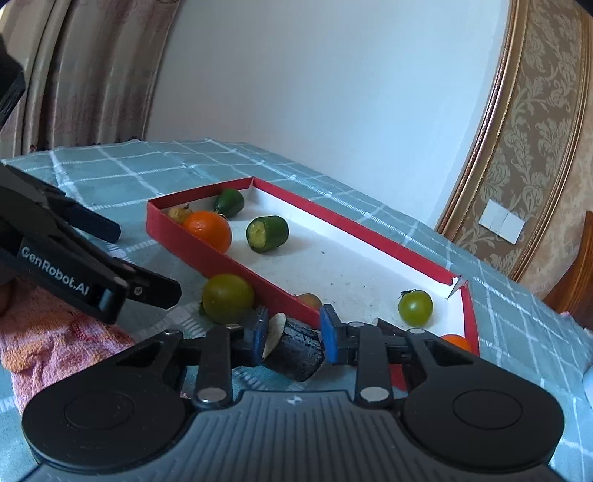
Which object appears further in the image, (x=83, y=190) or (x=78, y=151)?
(x=78, y=151)

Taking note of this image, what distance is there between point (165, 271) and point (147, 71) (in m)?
1.133

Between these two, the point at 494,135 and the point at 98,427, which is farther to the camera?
the point at 494,135

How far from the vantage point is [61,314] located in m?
0.116

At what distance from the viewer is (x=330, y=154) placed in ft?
2.938

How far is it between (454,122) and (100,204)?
959 mm

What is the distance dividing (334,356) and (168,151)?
0.537 meters

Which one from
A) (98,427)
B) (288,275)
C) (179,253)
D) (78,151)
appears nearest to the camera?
(98,427)

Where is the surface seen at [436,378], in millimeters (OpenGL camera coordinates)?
(36, -33, -58)

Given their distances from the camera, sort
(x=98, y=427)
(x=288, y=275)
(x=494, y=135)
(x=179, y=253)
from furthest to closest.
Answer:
1. (x=494, y=135)
2. (x=288, y=275)
3. (x=179, y=253)
4. (x=98, y=427)

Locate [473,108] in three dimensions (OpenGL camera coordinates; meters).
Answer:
(0.595, 0.464, -0.695)

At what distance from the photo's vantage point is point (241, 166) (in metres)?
0.545

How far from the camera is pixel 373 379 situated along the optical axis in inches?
2.44

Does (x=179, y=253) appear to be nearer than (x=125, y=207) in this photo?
Yes

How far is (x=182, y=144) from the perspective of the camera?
1.910 feet

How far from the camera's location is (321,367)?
0.177 m

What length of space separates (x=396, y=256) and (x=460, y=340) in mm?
169

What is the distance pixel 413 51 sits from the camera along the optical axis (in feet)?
2.239

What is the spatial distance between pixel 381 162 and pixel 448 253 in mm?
459

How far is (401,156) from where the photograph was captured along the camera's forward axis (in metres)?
0.833

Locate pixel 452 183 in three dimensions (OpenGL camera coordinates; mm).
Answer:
(506, 204, -770)

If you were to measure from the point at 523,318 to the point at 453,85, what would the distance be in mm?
749

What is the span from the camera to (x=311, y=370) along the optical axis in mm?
125
